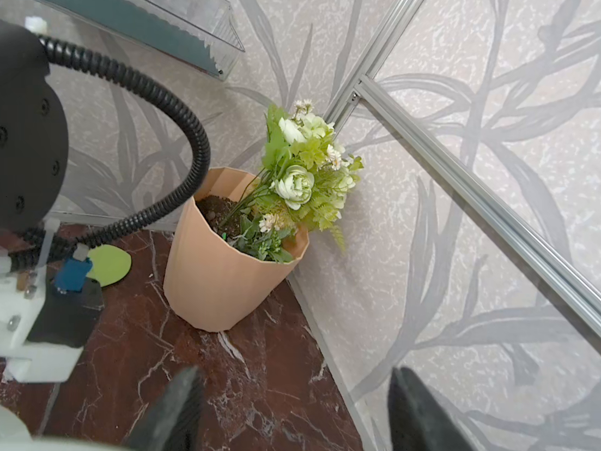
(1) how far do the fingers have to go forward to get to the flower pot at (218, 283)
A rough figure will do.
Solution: Around 33cm forward.
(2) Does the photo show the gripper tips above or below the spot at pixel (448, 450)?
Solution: The gripper tips appear above the spot at pixel (448, 450) in the photo.
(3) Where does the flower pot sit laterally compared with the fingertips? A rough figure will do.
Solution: Looks like 9cm to the left.
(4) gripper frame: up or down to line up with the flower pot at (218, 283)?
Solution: Move the gripper down.
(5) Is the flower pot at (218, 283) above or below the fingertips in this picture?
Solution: In the picture, the flower pot at (218, 283) is above the fingertips.
